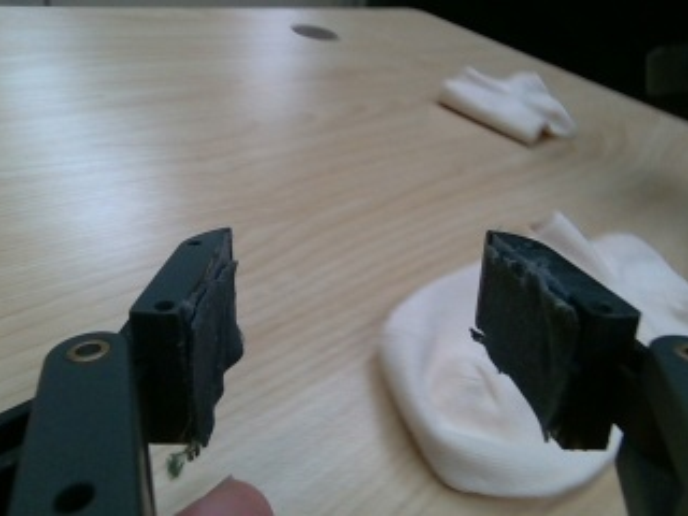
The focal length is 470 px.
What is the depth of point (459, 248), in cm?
22.3
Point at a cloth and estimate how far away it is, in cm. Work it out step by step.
Pixel: (512, 104)
Edge pixels: (458, 74), (574, 129)
Span in the image = √((574 - 458)² + (129 - 74)²) = 128 px
Physical span ≈ 10.3 cm
Depth = focal length × physical span / span in the image = 470 × 10.3 / 128 = 37.8 cm
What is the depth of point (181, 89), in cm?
30.7
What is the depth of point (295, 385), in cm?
14.9
